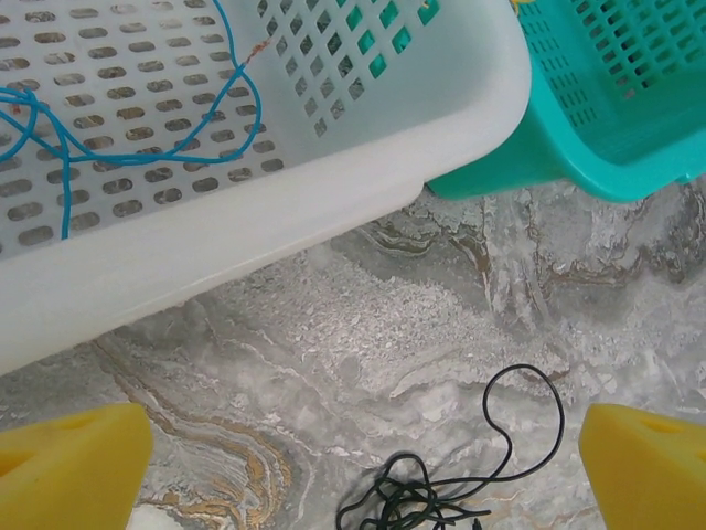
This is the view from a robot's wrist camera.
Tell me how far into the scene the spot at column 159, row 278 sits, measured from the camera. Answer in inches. The spot at column 159, row 278 sits about 2.9 in away.
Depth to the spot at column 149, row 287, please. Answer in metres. That's 0.074 m.
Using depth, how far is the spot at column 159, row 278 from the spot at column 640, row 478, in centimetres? Straight line: 9.1 cm.
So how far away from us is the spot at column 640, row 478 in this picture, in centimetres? About 7.5 cm from the camera.
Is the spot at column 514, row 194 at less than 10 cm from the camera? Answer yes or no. no
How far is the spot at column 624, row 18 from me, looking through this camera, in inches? I'd say 12.0 in.
